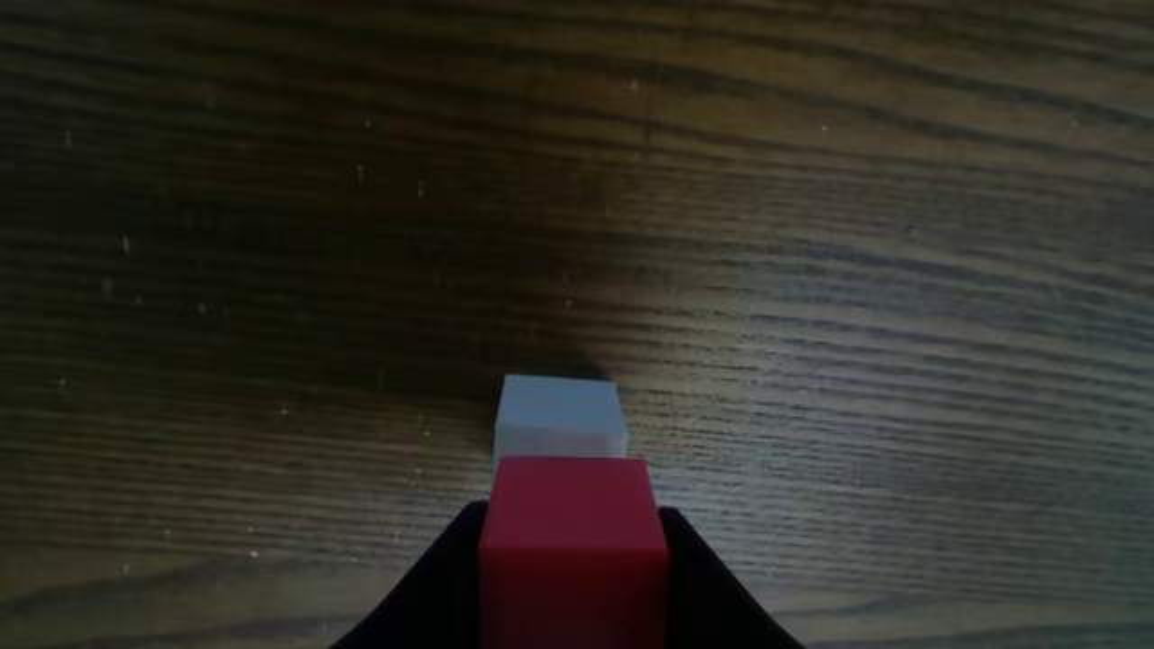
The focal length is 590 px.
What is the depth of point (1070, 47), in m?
0.121
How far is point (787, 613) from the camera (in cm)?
15.6
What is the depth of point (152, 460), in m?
0.139
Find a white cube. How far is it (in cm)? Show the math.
Location: (561, 419)
Opposite edges: (496, 421), (624, 421)
Apparent size = 624 - 496 = 128 px
Physical size ≈ 2.5 cm
Depth = focal length × physical size / apparent size = 590 × 2.5 / 128 = 11.5 cm
